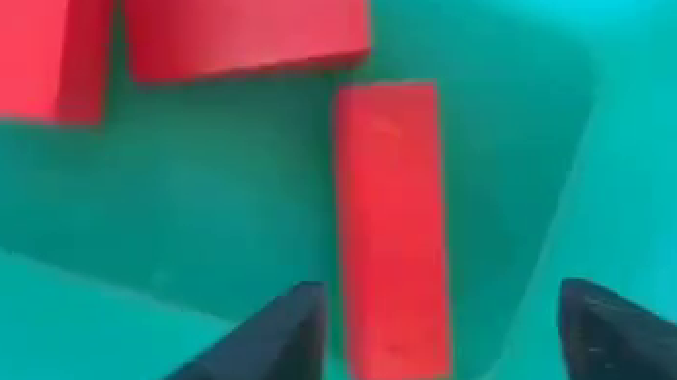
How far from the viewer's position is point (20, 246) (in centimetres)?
19.0

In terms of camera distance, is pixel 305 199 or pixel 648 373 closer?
pixel 648 373

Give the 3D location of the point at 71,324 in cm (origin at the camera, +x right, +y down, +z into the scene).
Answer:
(-7.8, 4.0, 19.2)

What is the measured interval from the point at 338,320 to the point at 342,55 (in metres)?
0.077

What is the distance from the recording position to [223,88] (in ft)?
0.616

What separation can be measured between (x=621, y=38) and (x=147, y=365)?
0.567 feet

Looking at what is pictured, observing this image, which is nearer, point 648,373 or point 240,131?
point 648,373

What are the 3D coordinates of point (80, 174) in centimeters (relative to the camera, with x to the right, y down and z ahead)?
(-7.3, -0.4, 18.9)

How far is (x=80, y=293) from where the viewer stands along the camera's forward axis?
191 millimetres

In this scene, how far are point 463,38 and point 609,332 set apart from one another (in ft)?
0.402

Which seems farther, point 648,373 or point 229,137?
point 229,137

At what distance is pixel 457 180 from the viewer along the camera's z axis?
19.0 cm

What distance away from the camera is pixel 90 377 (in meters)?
0.194

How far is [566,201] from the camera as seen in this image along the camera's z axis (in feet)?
0.623

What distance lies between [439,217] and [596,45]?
0.077 metres

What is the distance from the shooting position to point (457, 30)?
0.187m

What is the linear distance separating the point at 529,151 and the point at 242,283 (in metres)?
0.095

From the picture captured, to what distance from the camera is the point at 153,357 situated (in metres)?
0.192

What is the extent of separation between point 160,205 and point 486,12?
112 millimetres

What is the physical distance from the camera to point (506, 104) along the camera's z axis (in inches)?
7.42

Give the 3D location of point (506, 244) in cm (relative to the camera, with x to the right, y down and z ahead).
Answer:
(5.2, 1.7, 19.1)
